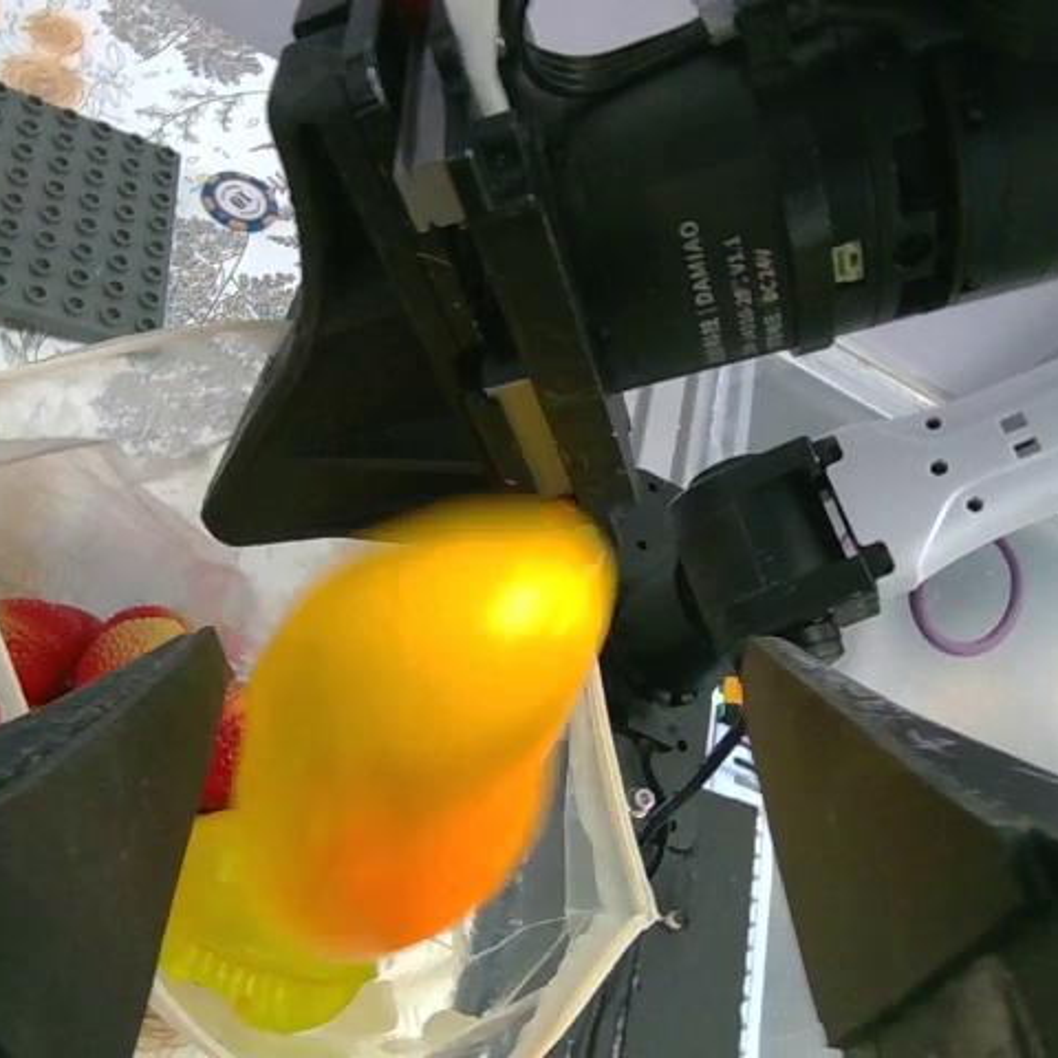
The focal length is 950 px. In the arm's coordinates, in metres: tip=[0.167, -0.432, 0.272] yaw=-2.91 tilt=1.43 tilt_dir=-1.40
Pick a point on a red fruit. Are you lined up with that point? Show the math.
Red fruit: pixel (49, 629)
Spot straight below the gripper: (463, 672)
Gap right in the image: about -0.072 m
Gap up in the image: about 0.071 m
Image right, in the arm's axes = (cos(yaw), sin(yaw)) = (cos(-2.91), sin(-2.91)) = (-0.973, -0.230)
Image up, in the arm's axes = (-sin(yaw), cos(yaw)) = (0.230, -0.973)
Move = gap right * image right + gap up * image up = -0.072 * (-0.973, -0.230) + 0.071 * (0.230, -0.973) = (0.086, -0.053) m
New position = tip + move = (0.167, -0.432) + (0.086, -0.053) = (0.253, -0.485) m
Length of the move = sqrt(0.086^2 + (-0.053)^2) = 0.101 m
Lined up (within 0.02 m)? 0.101 >= 0.02, so no
